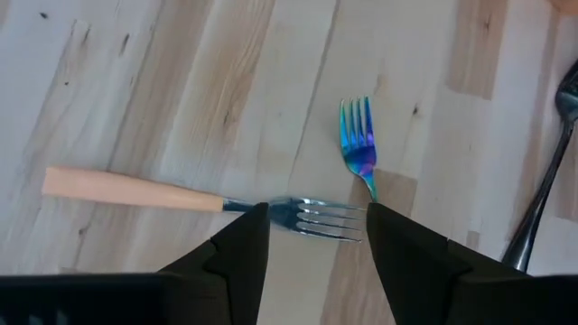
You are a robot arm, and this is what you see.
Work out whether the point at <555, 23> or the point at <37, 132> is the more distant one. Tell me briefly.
The point at <555, 23> sits farther back.

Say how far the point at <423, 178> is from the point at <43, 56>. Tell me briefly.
They're about 28.0 centimetres apart.

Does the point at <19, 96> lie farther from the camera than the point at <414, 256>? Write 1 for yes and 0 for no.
1

